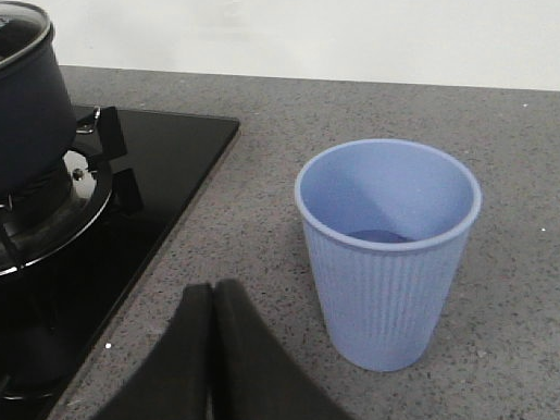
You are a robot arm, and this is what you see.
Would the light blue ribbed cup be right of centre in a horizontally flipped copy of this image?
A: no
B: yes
A: no

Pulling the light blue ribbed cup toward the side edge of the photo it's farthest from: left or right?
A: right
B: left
B: left

